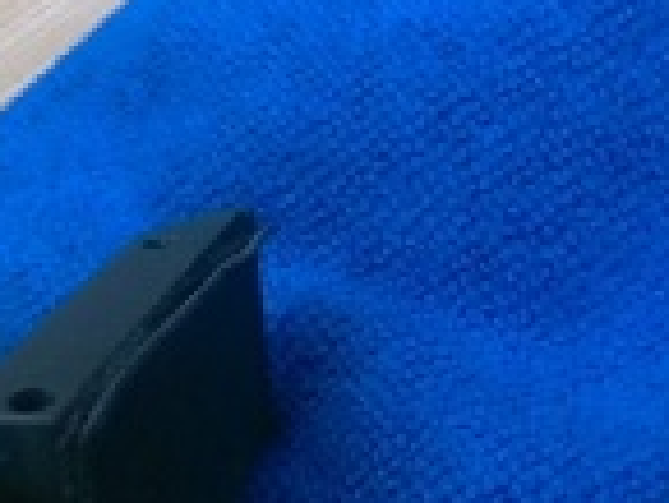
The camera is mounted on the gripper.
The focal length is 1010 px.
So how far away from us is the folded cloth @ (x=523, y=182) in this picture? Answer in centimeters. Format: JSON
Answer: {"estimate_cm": 11.0}
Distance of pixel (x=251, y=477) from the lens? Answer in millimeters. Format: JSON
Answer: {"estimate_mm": 97}
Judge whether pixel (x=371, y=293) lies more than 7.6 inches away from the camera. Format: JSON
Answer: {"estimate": false}
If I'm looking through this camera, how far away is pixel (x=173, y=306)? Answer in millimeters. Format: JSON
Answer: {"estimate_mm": 83}
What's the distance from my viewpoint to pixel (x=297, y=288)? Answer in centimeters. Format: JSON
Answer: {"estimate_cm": 11.3}
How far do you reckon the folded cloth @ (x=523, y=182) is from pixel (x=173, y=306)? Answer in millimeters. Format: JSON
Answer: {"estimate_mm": 44}
